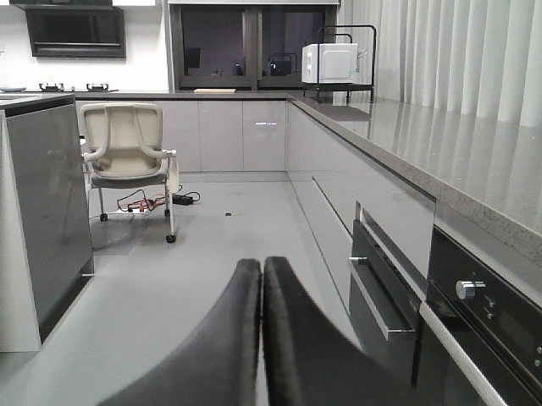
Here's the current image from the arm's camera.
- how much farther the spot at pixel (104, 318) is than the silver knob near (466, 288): 1.06m.
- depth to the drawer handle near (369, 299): 1.23m.
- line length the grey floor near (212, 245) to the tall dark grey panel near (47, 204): 1.04m.
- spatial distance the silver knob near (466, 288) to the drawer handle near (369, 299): 0.55m.
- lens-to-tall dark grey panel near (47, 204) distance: 1.68m.
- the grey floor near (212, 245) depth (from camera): 2.51m.
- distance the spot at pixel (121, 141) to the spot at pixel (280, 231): 1.13m.
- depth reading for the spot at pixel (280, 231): 2.73m.
